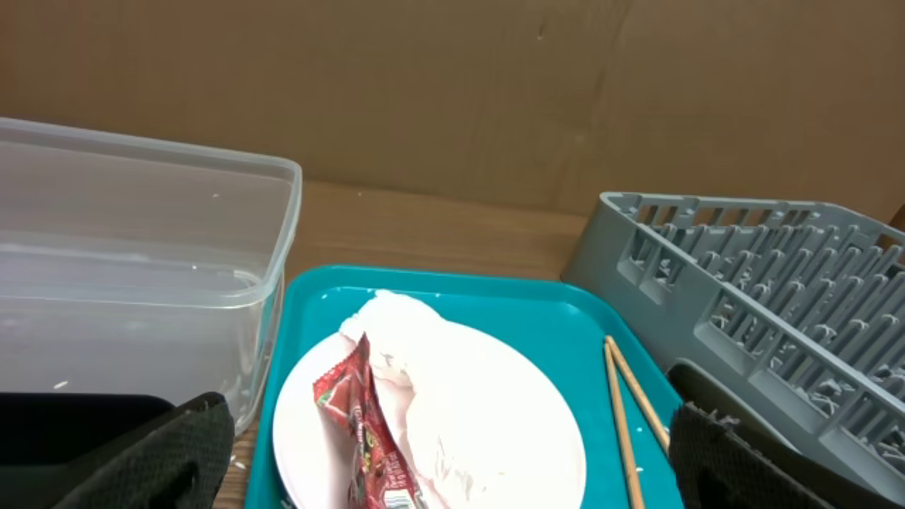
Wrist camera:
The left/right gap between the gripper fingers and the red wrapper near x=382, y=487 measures 3.4 centimeters left.
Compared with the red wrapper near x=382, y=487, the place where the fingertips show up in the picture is higher.
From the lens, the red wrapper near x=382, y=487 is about 22.3 centimeters away.
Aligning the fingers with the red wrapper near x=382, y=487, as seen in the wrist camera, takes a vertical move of 12.7 centimeters down.
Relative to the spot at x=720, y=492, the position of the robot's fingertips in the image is higher.
